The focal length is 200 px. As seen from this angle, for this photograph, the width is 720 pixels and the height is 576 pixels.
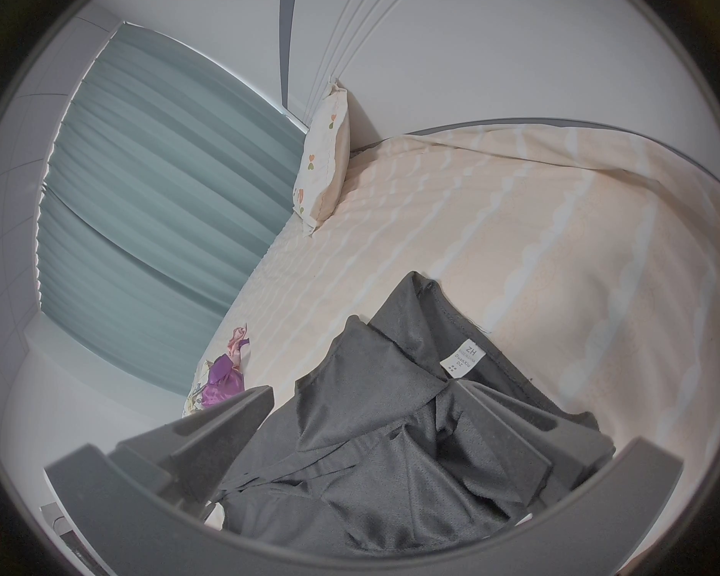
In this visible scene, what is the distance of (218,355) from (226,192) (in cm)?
110.3

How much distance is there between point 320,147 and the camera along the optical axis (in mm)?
466

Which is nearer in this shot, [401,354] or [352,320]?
[401,354]

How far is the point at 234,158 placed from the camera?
1.08m

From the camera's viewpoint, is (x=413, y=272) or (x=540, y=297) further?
(x=413, y=272)

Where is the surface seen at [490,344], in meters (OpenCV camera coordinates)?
(0.101, 0.043, 0.133)

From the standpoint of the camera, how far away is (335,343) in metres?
0.24

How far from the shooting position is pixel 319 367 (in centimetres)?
24.1

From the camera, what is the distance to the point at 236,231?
4.334ft

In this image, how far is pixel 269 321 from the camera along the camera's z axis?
0.50m

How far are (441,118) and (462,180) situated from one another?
0.17 metres

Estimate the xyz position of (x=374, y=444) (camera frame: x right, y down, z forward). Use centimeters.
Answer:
(1.3, 13.1, 14.0)

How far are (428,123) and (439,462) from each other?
0.51 m

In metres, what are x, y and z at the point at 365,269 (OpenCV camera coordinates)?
(0.008, -0.028, 0.300)

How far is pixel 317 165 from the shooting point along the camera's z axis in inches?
19.26

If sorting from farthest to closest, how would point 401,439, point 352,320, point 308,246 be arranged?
point 308,246 > point 352,320 > point 401,439

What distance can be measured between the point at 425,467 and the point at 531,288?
0.499ft

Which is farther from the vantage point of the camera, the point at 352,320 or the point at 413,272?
the point at 352,320

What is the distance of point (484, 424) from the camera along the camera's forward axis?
0.06 meters

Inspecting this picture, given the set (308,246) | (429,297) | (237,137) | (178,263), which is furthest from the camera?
(178,263)

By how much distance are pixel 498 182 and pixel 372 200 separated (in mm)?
267

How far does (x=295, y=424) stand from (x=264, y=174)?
1.54 m

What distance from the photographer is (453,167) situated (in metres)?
0.27
